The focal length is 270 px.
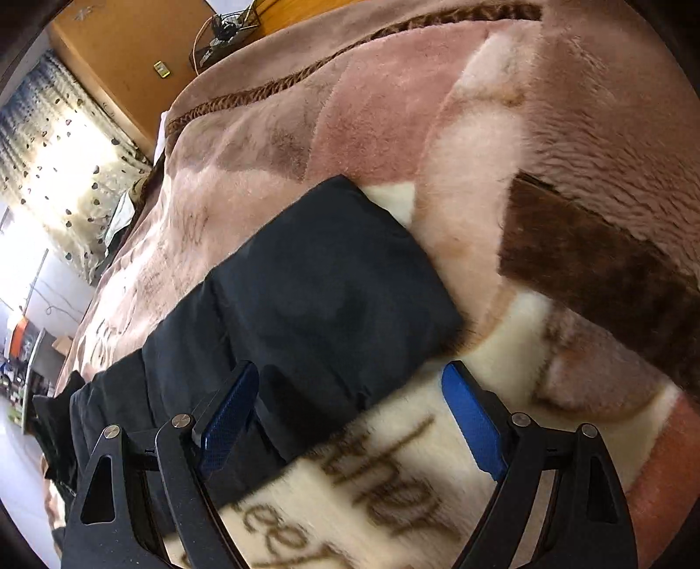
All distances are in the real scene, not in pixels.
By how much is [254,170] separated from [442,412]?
0.264 meters

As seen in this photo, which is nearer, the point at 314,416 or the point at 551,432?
the point at 551,432

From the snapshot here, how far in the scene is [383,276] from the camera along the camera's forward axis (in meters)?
0.129

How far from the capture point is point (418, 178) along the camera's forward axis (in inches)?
5.73

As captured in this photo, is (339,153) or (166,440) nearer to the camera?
(166,440)

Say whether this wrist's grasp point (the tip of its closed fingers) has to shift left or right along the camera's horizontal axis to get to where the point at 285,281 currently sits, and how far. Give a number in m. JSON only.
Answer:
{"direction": "left", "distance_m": 0.036}

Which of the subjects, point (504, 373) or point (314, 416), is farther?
point (314, 416)

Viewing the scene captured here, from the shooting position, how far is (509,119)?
0.095 m

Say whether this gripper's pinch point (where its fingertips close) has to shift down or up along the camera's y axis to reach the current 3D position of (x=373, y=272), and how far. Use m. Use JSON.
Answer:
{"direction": "up", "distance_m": 0.047}

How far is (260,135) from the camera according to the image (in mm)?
249

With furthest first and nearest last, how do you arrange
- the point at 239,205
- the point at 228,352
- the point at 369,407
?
1. the point at 239,205
2. the point at 228,352
3. the point at 369,407

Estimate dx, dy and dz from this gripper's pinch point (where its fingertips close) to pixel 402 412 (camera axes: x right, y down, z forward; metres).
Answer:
(0.025, 0.022, -0.005)

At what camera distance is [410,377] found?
119 millimetres

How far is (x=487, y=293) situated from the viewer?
11.3 centimetres

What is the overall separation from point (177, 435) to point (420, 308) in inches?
4.21

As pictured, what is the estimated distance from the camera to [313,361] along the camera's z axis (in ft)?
0.442

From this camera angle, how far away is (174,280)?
11.81 inches

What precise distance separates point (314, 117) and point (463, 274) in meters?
0.189

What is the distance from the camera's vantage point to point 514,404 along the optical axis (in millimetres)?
93

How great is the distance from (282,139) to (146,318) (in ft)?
0.965

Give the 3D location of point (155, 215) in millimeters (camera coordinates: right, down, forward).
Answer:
(-572, -236, 636)

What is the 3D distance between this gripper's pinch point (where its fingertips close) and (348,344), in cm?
1.3

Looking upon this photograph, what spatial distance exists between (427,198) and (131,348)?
15.89 inches

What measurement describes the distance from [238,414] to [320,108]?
0.241m

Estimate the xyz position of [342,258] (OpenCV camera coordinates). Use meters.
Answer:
(-0.003, -0.018, 0.138)

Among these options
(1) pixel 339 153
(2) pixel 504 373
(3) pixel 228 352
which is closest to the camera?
(2) pixel 504 373

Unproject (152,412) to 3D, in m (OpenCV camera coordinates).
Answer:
(-0.155, 0.093, 0.159)
